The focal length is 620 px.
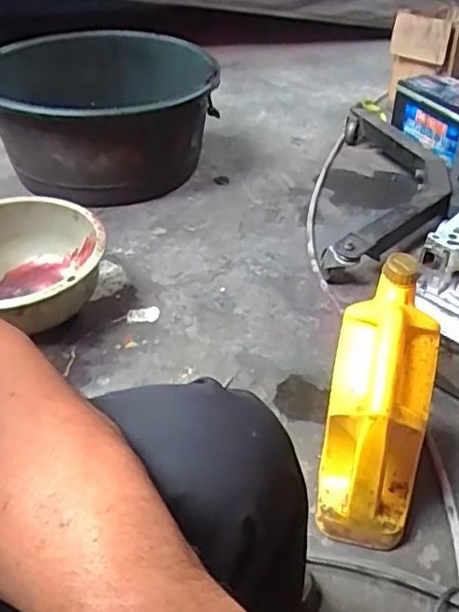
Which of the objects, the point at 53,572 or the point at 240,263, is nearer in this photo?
the point at 53,572

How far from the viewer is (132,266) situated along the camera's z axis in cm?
126.7

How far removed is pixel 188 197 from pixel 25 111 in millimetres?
396

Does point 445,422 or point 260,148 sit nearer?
point 445,422

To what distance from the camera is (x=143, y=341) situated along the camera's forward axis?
1.105 meters

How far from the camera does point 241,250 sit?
1308 mm

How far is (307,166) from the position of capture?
1.569 m

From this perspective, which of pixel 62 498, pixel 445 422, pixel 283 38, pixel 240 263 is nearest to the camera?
pixel 62 498

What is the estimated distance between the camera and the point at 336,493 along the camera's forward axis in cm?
78.7

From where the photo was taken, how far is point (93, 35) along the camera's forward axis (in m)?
1.657

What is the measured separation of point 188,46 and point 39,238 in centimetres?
68.9

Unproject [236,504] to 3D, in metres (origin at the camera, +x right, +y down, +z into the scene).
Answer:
(0.004, 0.105, 0.333)

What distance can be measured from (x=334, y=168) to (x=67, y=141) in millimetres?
736

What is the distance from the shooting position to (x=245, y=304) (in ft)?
3.879

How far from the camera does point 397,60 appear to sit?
175.5 centimetres

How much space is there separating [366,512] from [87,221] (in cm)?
72.4

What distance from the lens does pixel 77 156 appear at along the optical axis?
4.318ft

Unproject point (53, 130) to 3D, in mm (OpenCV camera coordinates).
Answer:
(-355, -356, 1261)

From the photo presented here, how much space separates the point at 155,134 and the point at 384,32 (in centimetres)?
129.2

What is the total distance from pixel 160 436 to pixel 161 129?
1074mm

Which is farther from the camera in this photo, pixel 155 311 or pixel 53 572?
pixel 155 311

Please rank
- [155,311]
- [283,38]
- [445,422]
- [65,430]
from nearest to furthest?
1. [65,430]
2. [445,422]
3. [155,311]
4. [283,38]

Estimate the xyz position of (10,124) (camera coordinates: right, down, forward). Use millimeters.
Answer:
(-457, -382, 1317)
